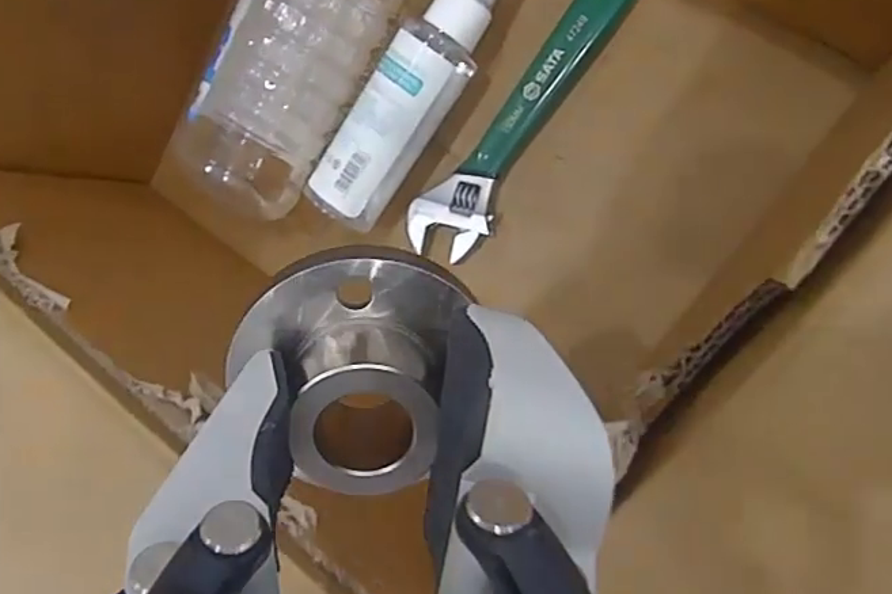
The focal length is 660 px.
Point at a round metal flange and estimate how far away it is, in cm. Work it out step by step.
Position in the image: (356, 324)
Edges: (312, 483), (367, 247)
Size in pixels = √((367 − 312)² + (483 − 247)²) = 242 px
Actual size ≈ 4.9 cm
Depth = focal length × actual size ÷ size in pixels = 660 × 4.9 ÷ 242 = 13.4 cm
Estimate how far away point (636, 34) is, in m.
0.268
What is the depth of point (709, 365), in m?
0.163
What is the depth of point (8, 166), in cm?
30.2
